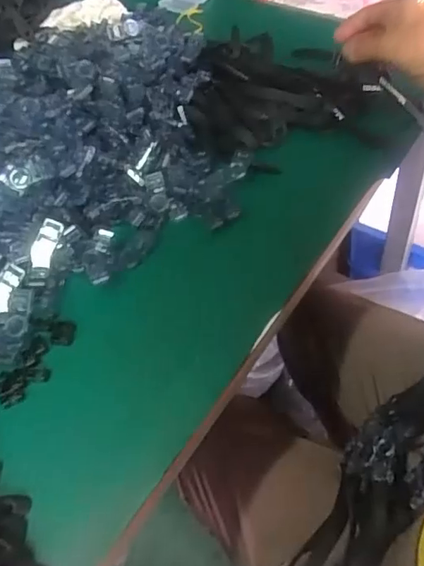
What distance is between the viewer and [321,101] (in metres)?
0.513

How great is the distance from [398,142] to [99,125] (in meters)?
0.308

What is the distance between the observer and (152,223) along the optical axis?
1.648ft

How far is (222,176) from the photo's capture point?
1.642 ft

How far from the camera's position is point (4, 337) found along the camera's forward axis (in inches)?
17.32

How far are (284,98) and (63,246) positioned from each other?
0.890ft

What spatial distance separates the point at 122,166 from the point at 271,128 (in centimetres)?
16.8

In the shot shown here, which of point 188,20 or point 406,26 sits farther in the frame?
point 188,20

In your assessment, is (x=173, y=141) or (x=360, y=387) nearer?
(x=173, y=141)

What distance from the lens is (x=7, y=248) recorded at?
18.68 inches

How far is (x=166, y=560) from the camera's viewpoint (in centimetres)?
100.4

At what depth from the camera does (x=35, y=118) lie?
503 millimetres

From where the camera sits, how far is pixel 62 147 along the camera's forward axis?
1.639ft

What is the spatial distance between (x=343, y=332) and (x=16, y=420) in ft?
1.138

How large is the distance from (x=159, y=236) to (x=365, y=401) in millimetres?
302

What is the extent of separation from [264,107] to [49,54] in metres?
0.242

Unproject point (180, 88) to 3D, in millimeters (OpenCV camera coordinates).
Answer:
(-36, -219, 562)

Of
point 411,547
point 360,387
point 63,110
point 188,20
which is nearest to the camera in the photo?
point 411,547

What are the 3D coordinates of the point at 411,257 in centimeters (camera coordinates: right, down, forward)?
(39.7, -5.1, 99.5)

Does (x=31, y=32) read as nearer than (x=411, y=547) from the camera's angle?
No

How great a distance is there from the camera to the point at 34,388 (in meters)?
0.425

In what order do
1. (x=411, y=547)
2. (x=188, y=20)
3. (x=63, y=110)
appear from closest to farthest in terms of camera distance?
(x=411, y=547) < (x=63, y=110) < (x=188, y=20)

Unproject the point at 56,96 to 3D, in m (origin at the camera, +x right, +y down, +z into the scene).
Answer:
(-0.159, -0.191, 0.521)
